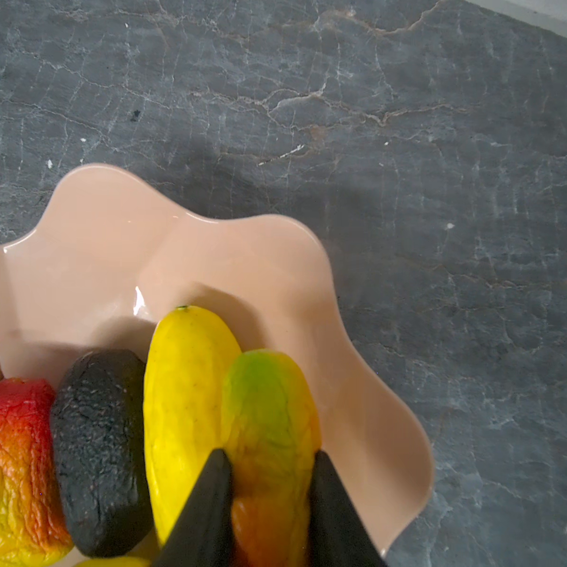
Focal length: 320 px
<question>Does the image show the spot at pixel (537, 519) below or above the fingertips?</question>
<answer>The spot at pixel (537, 519) appears below the fingertips in the image.</answer>
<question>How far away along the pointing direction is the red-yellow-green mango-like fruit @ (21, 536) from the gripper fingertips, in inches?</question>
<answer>Along the gripper's pointing direction, the red-yellow-green mango-like fruit @ (21, 536) lies ahead of the fingertips by 0.7 inches.</answer>
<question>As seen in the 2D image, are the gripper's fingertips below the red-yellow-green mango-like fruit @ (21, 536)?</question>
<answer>No.</answer>
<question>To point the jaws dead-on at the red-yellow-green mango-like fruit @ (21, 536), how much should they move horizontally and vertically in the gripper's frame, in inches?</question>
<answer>Aligning the claw with the red-yellow-green mango-like fruit @ (21, 536) in the gripper's own frame takes 4.3 inches to the left and 2.8 inches down.</answer>
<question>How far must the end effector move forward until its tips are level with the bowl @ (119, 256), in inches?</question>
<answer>Ignoring sideways offset, the bowl @ (119, 256) is ahead of the fingertips along the approach axis by 3.6 inches.</answer>
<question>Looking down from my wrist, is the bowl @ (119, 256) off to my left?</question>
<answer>yes</answer>
